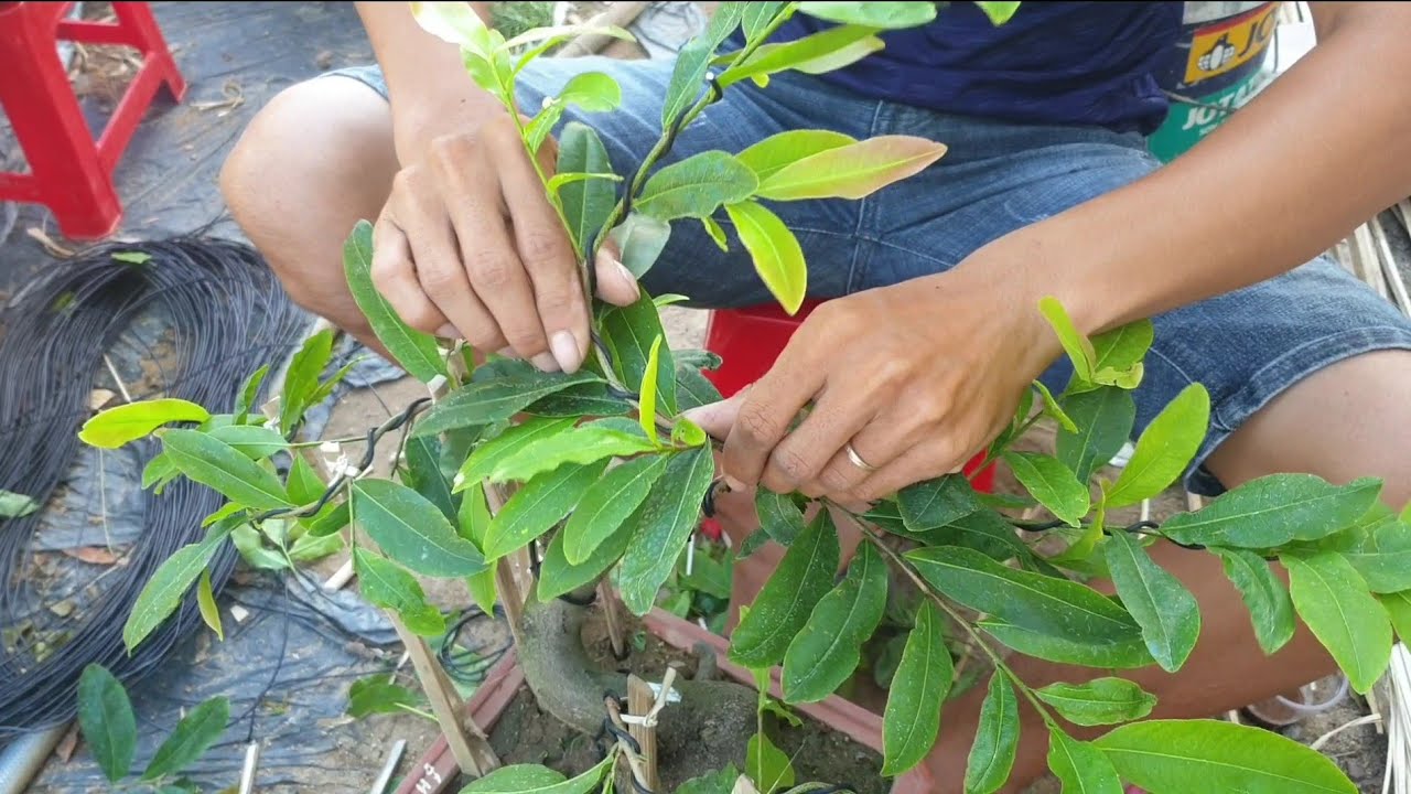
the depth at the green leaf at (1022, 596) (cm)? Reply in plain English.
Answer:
The green leaf at (1022, 596) lies at roughly 53.9 centimetres from the camera.
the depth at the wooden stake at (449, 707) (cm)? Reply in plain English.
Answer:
The wooden stake at (449, 707) lies at roughly 67.7 centimetres from the camera.
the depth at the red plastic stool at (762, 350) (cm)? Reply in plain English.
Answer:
The red plastic stool at (762, 350) lies at roughly 91.1 centimetres from the camera.
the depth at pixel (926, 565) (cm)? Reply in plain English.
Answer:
Pixel (926, 565) lies at roughly 55.2 centimetres from the camera.
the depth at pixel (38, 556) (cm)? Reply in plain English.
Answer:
Pixel (38, 556) lies at roughly 104.8 centimetres from the camera.
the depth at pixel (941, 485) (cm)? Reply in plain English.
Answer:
Pixel (941, 485) lies at roughly 55.9 centimetres from the camera.
